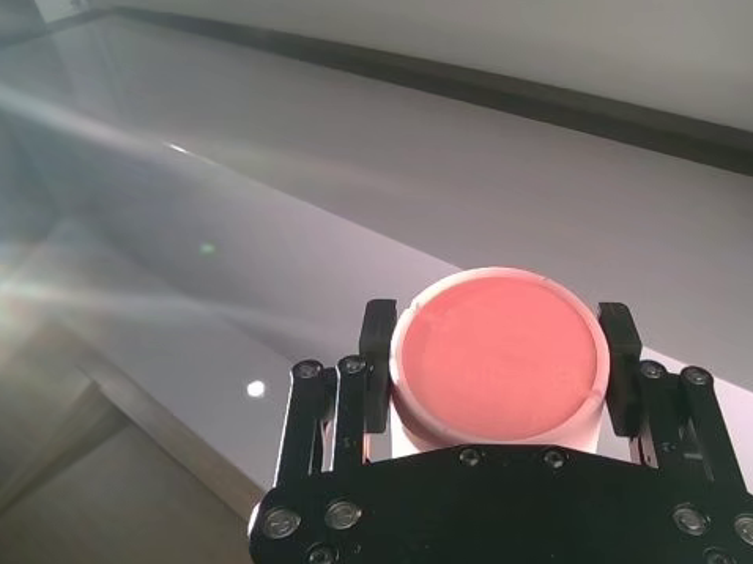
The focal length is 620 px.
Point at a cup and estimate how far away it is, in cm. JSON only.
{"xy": [497, 363], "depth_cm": 15.5}
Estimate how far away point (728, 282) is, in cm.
71.4
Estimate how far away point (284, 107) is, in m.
1.165
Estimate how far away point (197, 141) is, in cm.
110.1
